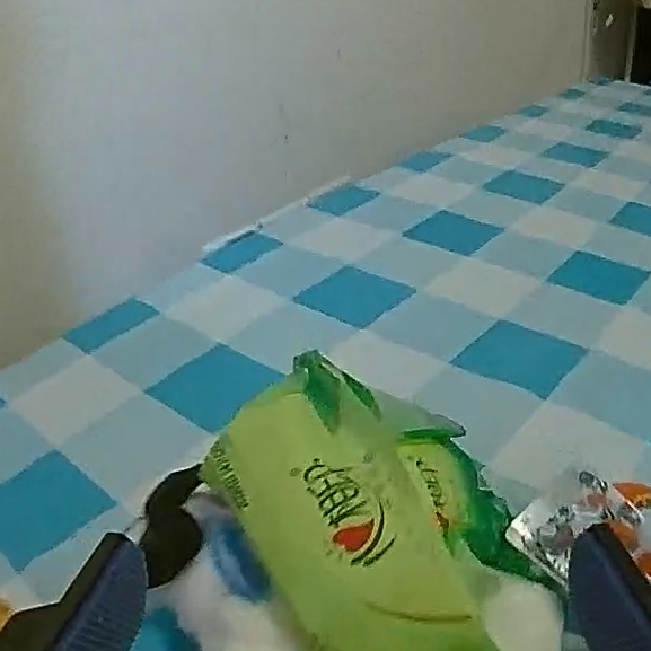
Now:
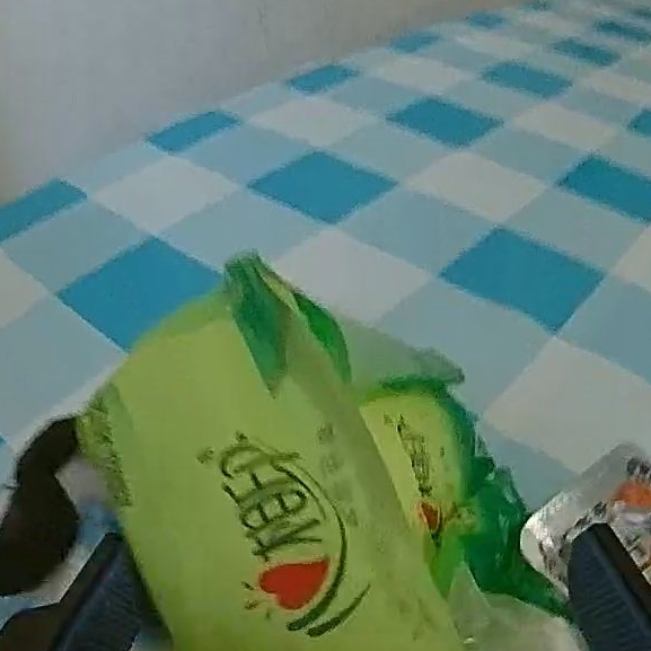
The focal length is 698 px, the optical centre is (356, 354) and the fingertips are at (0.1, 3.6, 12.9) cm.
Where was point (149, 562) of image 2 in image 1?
[258, 536]
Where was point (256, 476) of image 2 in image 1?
[327, 480]
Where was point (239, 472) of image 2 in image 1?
[316, 479]
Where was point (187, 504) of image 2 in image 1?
[284, 500]
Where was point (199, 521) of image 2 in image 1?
[292, 508]
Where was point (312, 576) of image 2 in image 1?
[364, 532]
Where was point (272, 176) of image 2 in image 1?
[312, 290]
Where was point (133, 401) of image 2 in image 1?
[241, 444]
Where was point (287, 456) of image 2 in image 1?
[345, 469]
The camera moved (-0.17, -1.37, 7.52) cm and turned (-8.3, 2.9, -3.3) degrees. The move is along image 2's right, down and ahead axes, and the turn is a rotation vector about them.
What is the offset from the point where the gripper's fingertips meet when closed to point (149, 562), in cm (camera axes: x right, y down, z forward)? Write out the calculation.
Match in image 1: (258, 536)
Lens distortion: significant, but it mostly cancels in the depth
Corrected for the turn = (258, 536) rotated by (8.3, -2.9, 3.3) degrees = (217, 426)
Shift in y = 426 - 562 = -136 px
Pixels from centre = 426 - 354 = 72 px
Depth = (focal length × move down - pixels from centre × move ahead) / shift = (698 × (-1.37) - 72 × 7.52) / (-136) = (-956.26 - 541.44) / (-136) = -1497.7 / (-136) = 11.0 cm
Right of the camera ≈ -3.5 cm
Down from the camera ≈ 3.5 cm
From the fingertips = (right, down, depth) - fingertips = (-3.5, 3.5, 11.0) - (0.1, 3.6, 12.9) = (-3.6, -0.1, -1.9) cm
If I closed now, would that point be between the fingertips? maybe
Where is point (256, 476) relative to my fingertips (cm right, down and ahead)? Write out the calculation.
Match in image 1: (327, 480)
Lens distortion: small
Corrected for the turn = (327, 480) rotated by (8.3, -2.9, 3.3) degrees = (288, 375)
Shift in y = 375 - 476 = -101 px
Pixels from centre = 375 - 354 = 21 px
Depth = (focal length × move down - pixels from centre × move ahead) / shift = (698 × (-1.37) - 21 × 7.52) / (-101) = (-956.26 - 157.92) / (-101) = -1114.18 / (-101) = 11.0 cm
Right of the camera = (x - centre x) × depth / focal length = (256 - 356) × 11.0 / 698 = -1.6 cm
Down from the camera = (y - centre y) × depth / focal length = (476 - 354) × 11.0 / 698 = 1.9 cm
From the fingertips = (right, down, depth) - fingertips = (-1.6, 1.9, 11.0) - (0.1, 3.6, 12.9) = (-1.7, -1.7, -1.9) cm
If I closed now, would that point be between the fingertips? no
